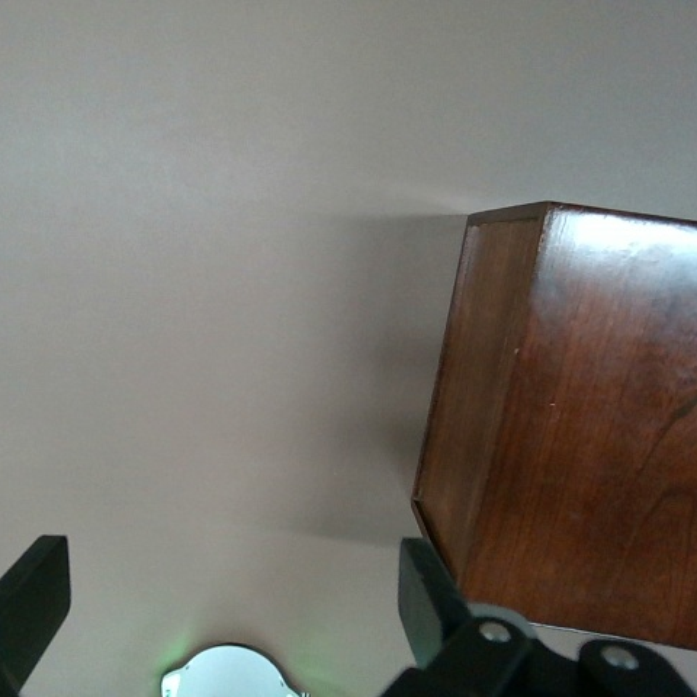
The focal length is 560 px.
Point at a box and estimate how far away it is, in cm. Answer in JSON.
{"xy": [584, 421], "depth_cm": 43.9}
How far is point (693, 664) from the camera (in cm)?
69.9
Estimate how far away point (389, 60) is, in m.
0.593
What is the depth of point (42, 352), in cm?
67.8
